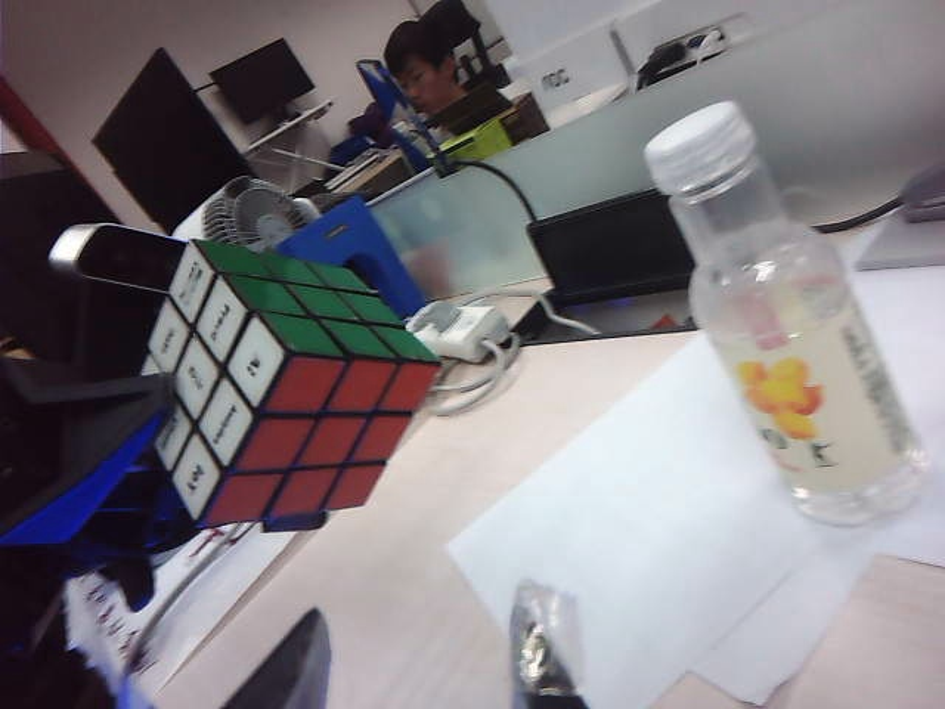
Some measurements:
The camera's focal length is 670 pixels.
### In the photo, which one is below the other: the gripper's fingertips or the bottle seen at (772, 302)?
The gripper's fingertips appear below the bottle seen at (772, 302) in the photo.

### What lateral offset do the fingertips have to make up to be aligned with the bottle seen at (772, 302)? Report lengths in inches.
Probably 4.9 inches to the right.

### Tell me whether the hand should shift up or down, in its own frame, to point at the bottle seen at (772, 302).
Shift down.

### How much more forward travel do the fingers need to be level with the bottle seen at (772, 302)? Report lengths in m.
Around 0.186 metres to go.

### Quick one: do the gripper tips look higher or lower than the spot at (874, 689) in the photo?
The gripper tips are higher in the photo.

